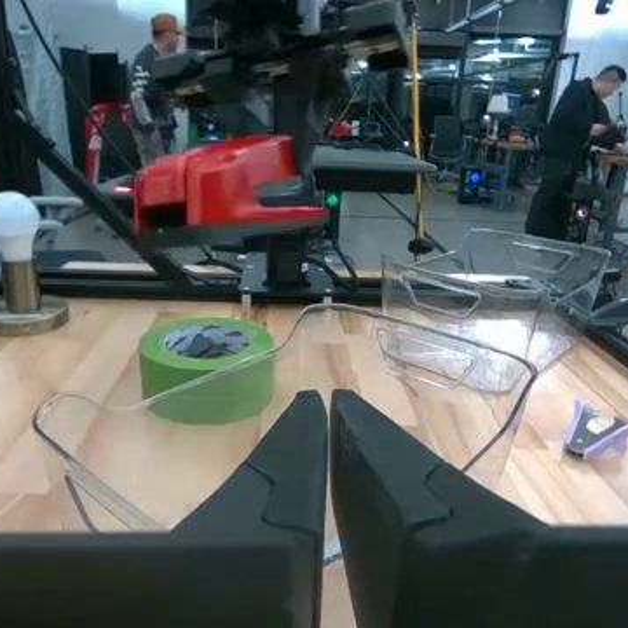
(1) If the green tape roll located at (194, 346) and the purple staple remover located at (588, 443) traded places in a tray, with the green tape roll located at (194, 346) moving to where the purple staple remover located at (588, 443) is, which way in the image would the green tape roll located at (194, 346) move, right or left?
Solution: right
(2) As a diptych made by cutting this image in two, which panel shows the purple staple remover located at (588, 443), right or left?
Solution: right
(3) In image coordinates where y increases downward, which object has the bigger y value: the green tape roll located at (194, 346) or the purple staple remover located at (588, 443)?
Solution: the purple staple remover
